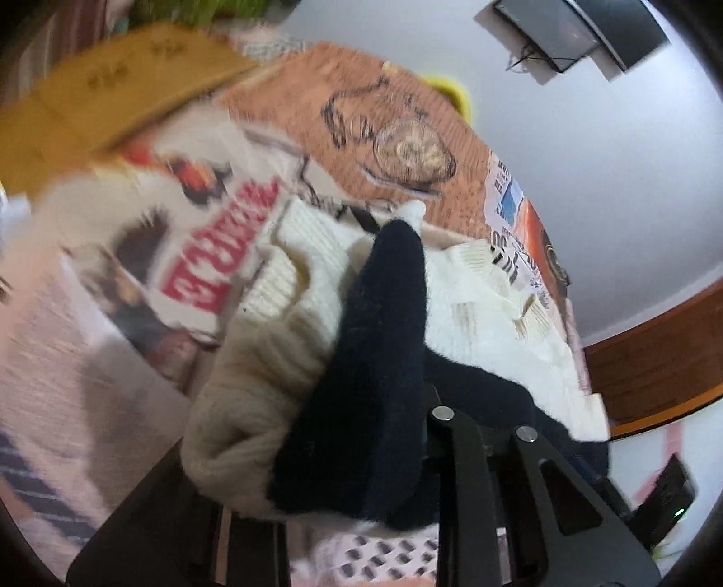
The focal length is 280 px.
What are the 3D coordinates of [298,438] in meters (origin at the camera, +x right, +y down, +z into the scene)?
(-0.018, 0.040, 0.068)

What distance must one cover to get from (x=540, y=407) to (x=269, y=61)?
2.095 feet

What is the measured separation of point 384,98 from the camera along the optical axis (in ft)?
1.19

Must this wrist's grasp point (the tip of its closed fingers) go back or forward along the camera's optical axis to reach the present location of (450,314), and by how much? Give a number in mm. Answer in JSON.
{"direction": "forward", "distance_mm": 69}

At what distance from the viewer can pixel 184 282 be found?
129 millimetres

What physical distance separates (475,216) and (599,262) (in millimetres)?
1611

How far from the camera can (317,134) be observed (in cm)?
28.9

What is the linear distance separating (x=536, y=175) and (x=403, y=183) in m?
1.17

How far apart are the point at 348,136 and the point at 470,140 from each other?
0.29 meters

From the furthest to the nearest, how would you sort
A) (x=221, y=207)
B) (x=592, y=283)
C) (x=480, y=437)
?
(x=592, y=283), (x=221, y=207), (x=480, y=437)

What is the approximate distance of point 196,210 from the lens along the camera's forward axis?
165mm

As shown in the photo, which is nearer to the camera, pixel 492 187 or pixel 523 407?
pixel 523 407

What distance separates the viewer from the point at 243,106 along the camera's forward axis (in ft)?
0.78

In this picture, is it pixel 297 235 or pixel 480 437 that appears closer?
pixel 480 437

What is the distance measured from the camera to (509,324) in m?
0.24

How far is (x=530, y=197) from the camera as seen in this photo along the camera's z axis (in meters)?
1.19

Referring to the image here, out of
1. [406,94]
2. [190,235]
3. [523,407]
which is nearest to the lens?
[190,235]

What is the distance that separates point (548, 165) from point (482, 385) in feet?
4.51

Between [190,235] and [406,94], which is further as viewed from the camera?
[406,94]

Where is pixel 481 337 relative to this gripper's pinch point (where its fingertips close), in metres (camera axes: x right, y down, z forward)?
(0.092, 0.001, 0.068)

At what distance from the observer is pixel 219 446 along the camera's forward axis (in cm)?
6.7

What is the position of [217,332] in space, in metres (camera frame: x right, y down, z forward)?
(-0.076, 0.021, 0.131)

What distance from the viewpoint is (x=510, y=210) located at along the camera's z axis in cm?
48.5

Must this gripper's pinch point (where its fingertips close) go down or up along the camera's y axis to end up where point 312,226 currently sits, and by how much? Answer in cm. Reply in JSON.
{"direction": "up", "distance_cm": 7.1}

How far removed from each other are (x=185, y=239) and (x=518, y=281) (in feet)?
1.12

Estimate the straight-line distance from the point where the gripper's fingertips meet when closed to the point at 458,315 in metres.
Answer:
0.10

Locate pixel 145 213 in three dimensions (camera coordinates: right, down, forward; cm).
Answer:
(-13.5, -4.8, 12.8)
